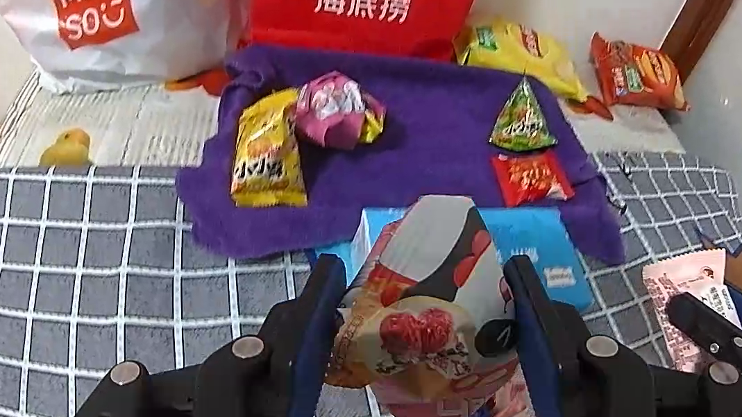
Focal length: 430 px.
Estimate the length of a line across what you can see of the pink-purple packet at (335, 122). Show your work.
Real span: about 5.9 cm
Endpoints: (326, 147), (353, 81)
Apparent span = sqrt((353 - 326)^2 + (147 - 81)^2) = 71 px
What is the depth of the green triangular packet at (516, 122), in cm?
45.3
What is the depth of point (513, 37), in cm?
53.1
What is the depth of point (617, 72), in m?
0.582
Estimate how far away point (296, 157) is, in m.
0.313
